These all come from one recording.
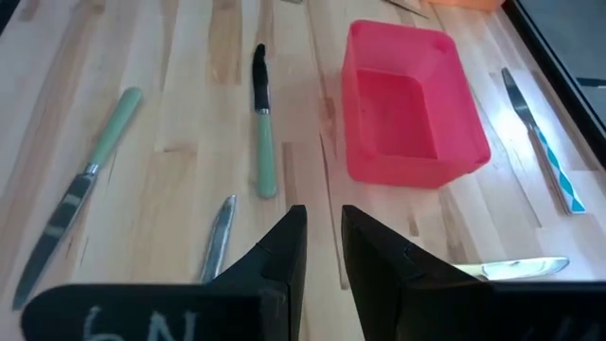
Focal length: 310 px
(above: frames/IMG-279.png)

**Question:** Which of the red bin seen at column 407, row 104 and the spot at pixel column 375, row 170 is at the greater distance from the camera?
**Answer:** red bin seen at column 407, row 104

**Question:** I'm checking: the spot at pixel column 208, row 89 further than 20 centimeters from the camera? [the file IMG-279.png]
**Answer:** Yep

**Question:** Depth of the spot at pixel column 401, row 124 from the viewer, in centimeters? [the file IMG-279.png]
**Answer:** 37.1

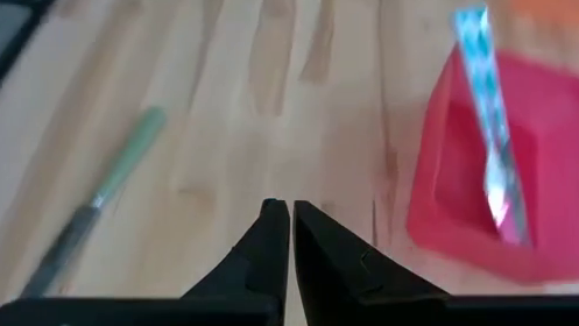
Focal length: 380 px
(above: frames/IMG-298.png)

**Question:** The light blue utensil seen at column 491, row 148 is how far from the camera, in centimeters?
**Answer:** 32.6

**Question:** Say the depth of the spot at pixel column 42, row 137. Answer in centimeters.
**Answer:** 32.1

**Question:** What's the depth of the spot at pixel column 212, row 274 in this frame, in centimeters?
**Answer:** 6.4

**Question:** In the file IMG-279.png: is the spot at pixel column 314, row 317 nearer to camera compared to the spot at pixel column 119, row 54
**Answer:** Yep

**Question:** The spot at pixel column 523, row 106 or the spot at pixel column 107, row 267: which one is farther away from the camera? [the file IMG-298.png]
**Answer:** spot at pixel column 523, row 106

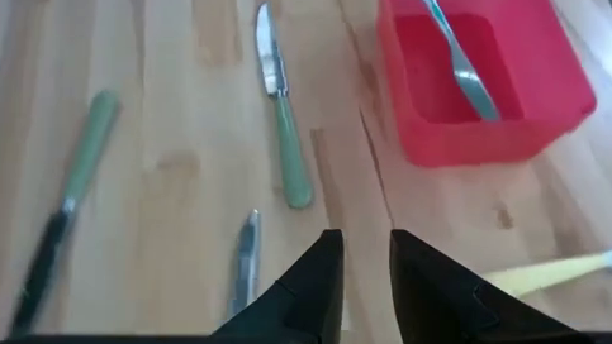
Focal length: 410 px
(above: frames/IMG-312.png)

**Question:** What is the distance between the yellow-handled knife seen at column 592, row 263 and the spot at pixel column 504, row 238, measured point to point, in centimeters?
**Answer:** 5.8

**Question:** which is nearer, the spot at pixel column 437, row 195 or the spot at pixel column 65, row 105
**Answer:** spot at pixel column 437, row 195

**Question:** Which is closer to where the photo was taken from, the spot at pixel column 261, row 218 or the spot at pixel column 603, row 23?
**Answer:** spot at pixel column 261, row 218

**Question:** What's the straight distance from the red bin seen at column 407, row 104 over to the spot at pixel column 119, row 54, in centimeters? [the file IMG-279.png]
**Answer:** 35.6

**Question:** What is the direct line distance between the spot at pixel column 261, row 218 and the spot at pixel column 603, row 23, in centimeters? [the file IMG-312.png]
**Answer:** 37.5

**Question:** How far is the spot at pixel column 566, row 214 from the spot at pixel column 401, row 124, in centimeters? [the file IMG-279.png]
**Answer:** 20.6

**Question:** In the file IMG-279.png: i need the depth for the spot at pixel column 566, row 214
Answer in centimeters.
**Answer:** 34.0

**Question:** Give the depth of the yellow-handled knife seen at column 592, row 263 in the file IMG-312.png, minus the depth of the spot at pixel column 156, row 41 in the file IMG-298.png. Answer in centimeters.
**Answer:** -13.1

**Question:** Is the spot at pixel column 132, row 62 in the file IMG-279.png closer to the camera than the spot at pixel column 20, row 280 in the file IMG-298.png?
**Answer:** Nope

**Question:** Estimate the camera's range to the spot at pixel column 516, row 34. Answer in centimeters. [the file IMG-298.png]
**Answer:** 46.3

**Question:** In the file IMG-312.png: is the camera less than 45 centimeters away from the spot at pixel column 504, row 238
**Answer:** Yep

